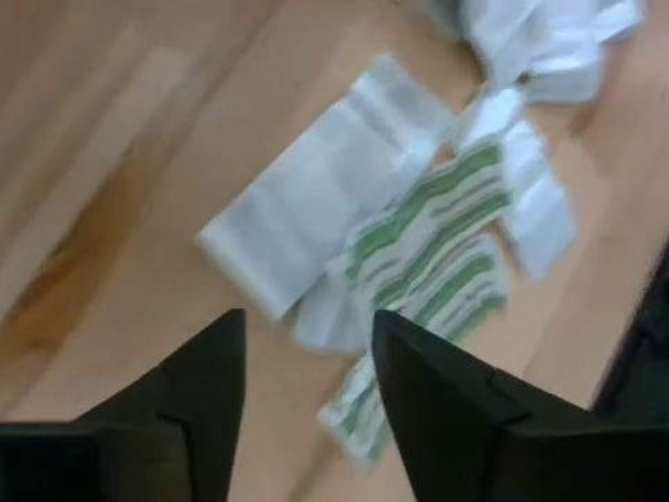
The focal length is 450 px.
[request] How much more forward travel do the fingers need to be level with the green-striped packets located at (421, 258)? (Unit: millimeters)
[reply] 43
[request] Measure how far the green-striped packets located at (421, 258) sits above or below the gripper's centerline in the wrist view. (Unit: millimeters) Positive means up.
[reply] +4
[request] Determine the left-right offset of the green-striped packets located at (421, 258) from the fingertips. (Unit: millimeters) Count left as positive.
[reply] -40
